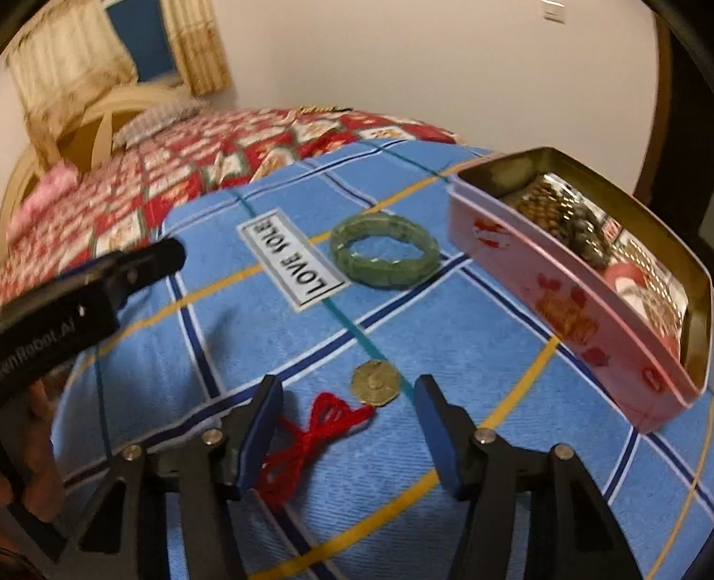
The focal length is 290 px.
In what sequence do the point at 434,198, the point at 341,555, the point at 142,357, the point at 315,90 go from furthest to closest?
the point at 315,90 → the point at 434,198 → the point at 142,357 → the point at 341,555

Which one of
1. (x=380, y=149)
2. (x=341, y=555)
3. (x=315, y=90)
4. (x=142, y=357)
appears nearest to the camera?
(x=341, y=555)

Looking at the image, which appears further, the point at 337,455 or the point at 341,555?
the point at 337,455

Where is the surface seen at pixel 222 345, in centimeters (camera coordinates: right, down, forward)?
(-7.0, 2.8, 13.7)

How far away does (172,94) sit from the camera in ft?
4.07

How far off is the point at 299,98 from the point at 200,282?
215.3cm

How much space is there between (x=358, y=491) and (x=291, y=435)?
3.7 cm

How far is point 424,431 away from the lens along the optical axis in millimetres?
95

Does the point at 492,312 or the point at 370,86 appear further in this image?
the point at 370,86

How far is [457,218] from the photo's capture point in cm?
16.7

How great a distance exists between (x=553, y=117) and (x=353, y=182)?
112.5 centimetres

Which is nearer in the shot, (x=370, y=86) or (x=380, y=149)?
(x=380, y=149)

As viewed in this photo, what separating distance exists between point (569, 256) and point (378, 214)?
0.12m

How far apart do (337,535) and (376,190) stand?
0.23 metres

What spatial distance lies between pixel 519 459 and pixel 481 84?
1.36 m

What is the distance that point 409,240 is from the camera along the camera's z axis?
183 millimetres

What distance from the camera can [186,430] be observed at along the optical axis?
0.10 metres

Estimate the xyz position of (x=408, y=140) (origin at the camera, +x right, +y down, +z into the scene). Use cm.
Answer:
(5.8, -16.5, 28.3)

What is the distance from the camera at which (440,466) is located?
7.5cm

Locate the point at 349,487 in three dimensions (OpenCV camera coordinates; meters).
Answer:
(-0.002, 0.075, 0.091)

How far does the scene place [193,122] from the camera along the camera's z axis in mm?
982

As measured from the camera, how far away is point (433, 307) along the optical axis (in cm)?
14.8

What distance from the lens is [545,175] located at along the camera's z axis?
212 mm
